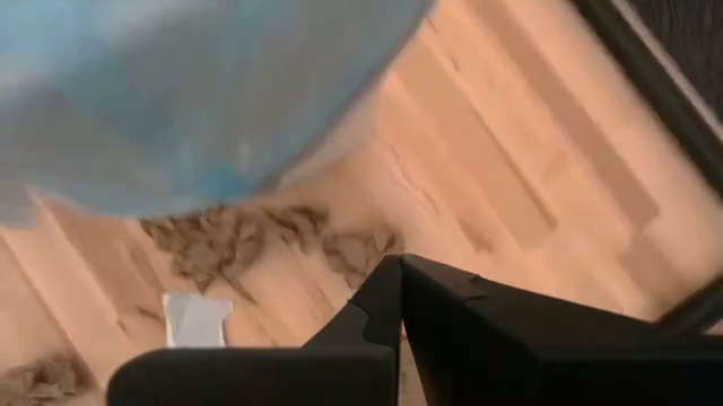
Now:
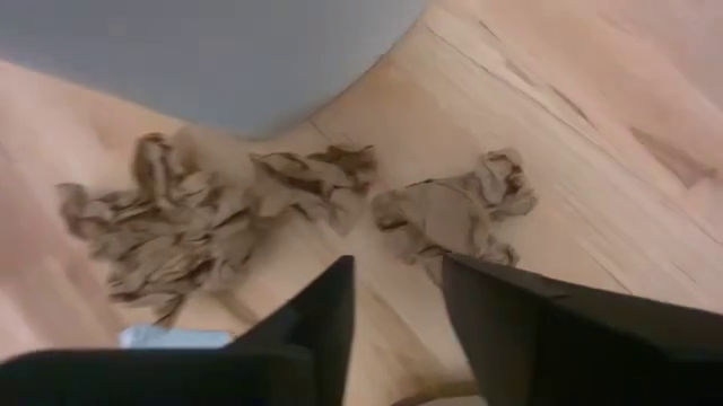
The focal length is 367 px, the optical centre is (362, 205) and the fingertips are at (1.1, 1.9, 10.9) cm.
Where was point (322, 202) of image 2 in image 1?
[296, 235]
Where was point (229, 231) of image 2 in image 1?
[245, 245]
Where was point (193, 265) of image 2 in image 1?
[222, 261]
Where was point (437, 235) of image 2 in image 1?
[353, 262]
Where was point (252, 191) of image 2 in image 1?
[260, 225]
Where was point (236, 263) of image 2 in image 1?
[246, 263]
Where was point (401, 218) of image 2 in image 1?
[336, 250]
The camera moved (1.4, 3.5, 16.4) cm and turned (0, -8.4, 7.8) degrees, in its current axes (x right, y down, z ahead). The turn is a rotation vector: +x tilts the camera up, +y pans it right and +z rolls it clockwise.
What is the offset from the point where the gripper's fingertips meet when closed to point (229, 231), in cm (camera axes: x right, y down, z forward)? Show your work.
Match in image 1: (245, 245)
Lens distortion: small
With the camera's turn undone = (245, 245) rotated by (0, 8.4, -7.8) degrees = (308, 255)
Parallax in x = 308 − 229 = 79 px
Pixels from centre = 308 − 362 = -54 px
Depth = (focal length × move right − pixels from centre × move ahead) ÷ parallax = (367 × 1.4 − (-54) × 16.4) ÷ 79 = (513.8 − (-885.6)) ÷ 79 = 1399.4 ÷ 79 = 17.7 cm
Right of the camera = (x − centre x) × depth ÷ focal length = (229 − 362) × 17.7 ÷ 367 = -6.4 cm
Down from the camera = (y − centre y) × depth ÷ focal length = (231 − 205) × 17.7 ÷ 367 = 1.3 cm
From the fingertips = (right, down, depth) − fingertips = (-6.4, 1.3, 17.7) − (1.1, 1.9, 10.9) = (-7.5, -0.6, 6.8) cm
Would closing now pinch that exact spot? no
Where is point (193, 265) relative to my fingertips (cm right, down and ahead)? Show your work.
Match in image 1: (222, 261)
Lens distortion: small
With the camera's turn undone = (222, 261) rotated by (0, 8.4, -7.8) degrees = (289, 273)
Parallax in x = 289 − 193 = 96 px
Pixels from centre = 289 − 362 = -73 px
Depth = (focal length × move right − pixels from centre × move ahead) ÷ parallax = (367 × 1.4 − (-73) × 16.4) ÷ 96 = (513.8 − (-1197.2)) ÷ 96 = 1711 ÷ 96 = 17.8 cm
Right of the camera = (x − centre x) × depth ÷ focal length = (193 − 362) × 17.8 ÷ 367 = -8.2 cm
Down from the camera = (y − centre y) × depth ÷ focal length = (265 − 205) × 17.8 ÷ 367 = 2.9 cm
From the fingertips = (right, down, depth) − fingertips = (-8.2, 2.9, 17.8) − (1.1, 1.9, 10.9) = (-9.3, 1.0, 6.9) cm
Would closing now pinch that exact spot? no
